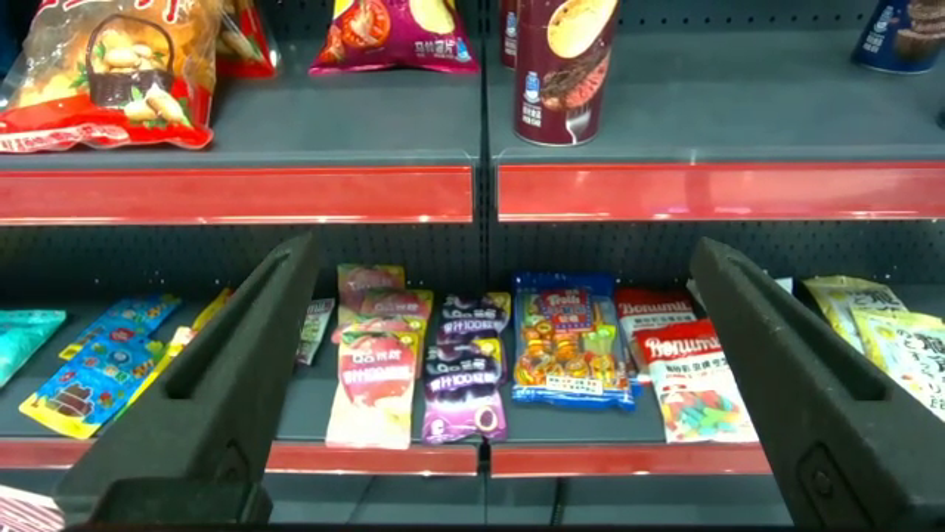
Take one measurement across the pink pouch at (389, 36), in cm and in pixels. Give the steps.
Actual size ≈ 13.6 cm
Edges: (326, 37), (465, 35)
Size in the image = sqrt((465 - 326)^2 + (37 - 35)^2) = 139 px
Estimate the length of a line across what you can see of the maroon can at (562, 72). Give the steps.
Actual size ≈ 6.2 cm
Edges: (515, 70), (605, 74)
Size in the image = sqrt((605 - 515)^2 + (74 - 70)^2) = 90 px
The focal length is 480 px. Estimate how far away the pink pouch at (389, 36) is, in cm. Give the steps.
Depth = focal length * actual size / size in the image = 480 * 13.6 / 139 = 47.0 cm
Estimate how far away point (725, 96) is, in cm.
40.0
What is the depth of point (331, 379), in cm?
69.5
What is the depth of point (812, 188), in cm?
33.1
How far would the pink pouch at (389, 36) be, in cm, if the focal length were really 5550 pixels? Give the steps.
Depth = focal length * actual size / size in the image = 5550 * 13.6 / 139 = 543.0 cm
